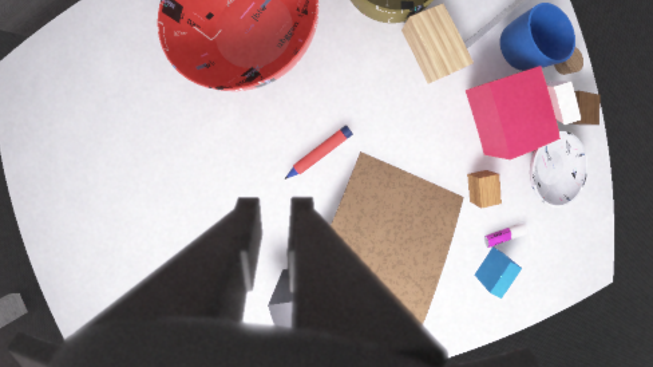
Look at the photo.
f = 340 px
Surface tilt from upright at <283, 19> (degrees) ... 89 degrees
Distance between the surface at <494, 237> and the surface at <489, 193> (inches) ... 3.0 inches
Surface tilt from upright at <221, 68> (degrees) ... 40 degrees
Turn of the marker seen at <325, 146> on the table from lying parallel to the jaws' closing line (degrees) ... 37 degrees
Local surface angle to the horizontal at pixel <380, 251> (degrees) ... 25 degrees
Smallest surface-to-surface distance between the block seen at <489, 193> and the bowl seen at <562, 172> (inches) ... 2.2 inches
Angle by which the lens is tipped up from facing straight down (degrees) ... 9 degrees
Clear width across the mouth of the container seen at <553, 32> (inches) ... 2.8 inches
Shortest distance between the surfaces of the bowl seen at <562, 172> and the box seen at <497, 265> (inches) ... 3.5 inches
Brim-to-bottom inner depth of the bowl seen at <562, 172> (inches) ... 1.1 inches
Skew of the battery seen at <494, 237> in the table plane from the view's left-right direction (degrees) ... 15 degrees
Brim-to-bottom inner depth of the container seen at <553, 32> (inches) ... 3.1 inches
